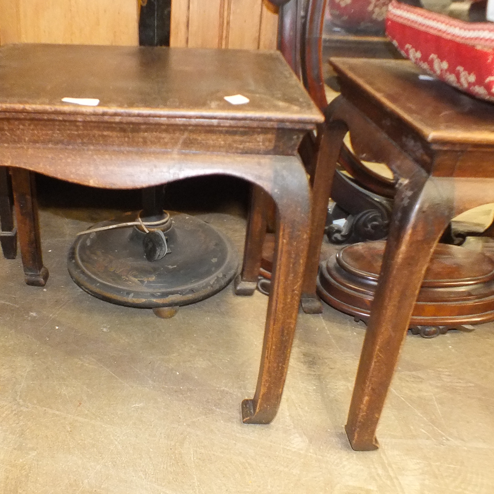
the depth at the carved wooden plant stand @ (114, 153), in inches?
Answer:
about 28.6 inches
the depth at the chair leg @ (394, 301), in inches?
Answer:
about 28.9 inches
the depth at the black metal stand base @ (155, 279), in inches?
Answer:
about 42.7 inches
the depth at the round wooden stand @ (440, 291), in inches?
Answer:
about 40.3 inches
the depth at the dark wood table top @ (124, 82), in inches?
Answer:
about 31.2 inches
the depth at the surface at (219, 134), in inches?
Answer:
about 28.0 inches
